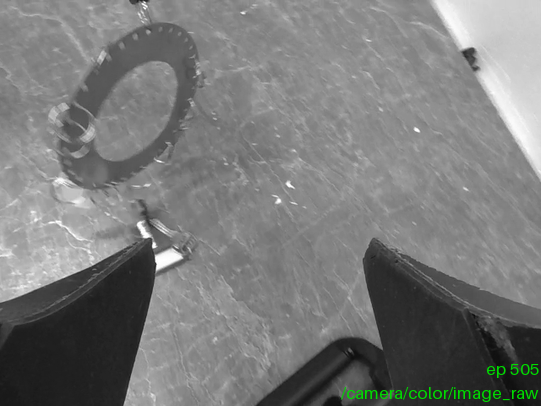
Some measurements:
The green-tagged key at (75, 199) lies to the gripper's left.
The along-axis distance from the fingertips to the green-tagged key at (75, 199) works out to 6.0 in.
